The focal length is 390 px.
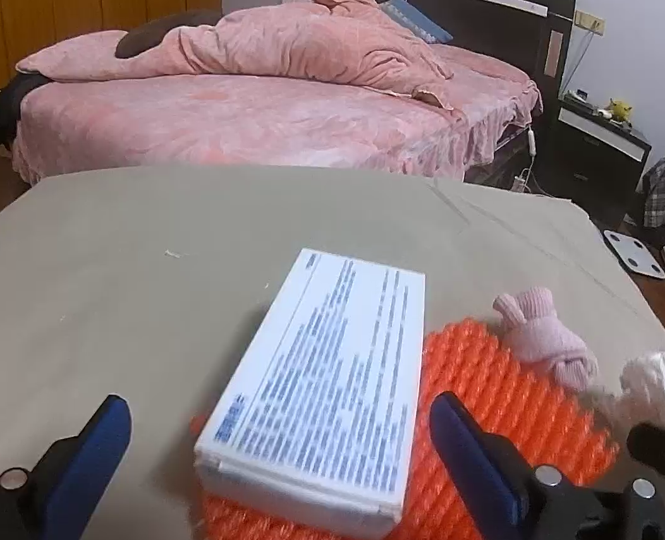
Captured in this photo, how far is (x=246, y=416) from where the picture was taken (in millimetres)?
96

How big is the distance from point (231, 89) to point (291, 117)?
238 millimetres

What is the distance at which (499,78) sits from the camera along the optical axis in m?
1.489

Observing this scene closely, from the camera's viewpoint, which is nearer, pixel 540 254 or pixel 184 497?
pixel 184 497

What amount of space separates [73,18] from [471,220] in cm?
302.0

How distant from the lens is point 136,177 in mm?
312

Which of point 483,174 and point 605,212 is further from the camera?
point 605,212

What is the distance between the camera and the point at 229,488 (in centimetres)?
9.4

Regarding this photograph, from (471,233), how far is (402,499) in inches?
9.32

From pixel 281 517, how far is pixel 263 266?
153mm

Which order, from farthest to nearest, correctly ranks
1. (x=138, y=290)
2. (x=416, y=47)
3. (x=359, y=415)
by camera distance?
1. (x=416, y=47)
2. (x=138, y=290)
3. (x=359, y=415)

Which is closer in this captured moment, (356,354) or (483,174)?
(356,354)

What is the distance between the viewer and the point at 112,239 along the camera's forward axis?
237 mm

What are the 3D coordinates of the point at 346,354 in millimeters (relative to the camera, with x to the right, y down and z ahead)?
(5, 26, 120)

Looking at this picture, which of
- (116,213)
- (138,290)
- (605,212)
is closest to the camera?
(138,290)

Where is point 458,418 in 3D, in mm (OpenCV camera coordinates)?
(35, 40, 97)

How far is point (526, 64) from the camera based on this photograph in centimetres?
167.8

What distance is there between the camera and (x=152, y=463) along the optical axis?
0.416 feet

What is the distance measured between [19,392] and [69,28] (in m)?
3.011

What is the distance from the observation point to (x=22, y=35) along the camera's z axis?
5.279 ft

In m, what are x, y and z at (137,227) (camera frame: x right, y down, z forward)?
(-0.137, -0.032, 0.250)

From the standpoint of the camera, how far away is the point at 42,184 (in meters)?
0.300

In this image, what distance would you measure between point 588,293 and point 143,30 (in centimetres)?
129.2
